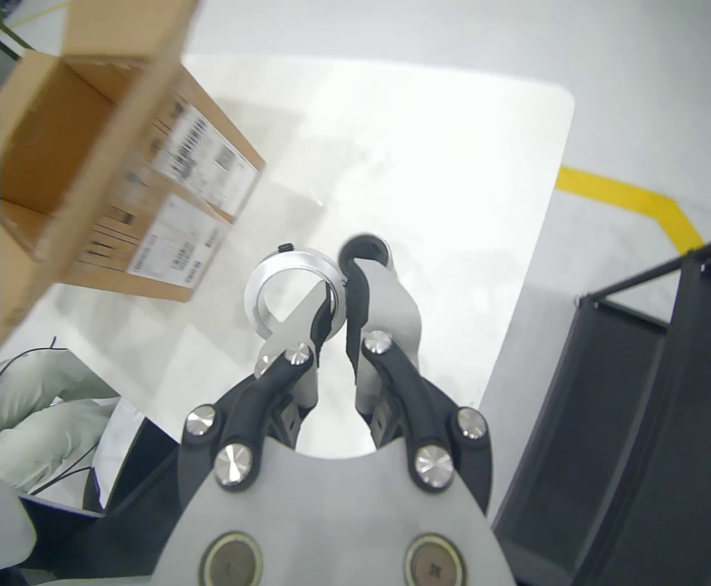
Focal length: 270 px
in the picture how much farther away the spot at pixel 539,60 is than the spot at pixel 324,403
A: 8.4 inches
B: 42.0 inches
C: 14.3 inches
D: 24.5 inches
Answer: D
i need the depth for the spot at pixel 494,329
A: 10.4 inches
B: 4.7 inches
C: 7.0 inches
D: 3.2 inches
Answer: A
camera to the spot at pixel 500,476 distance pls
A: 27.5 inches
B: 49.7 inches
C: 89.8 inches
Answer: A
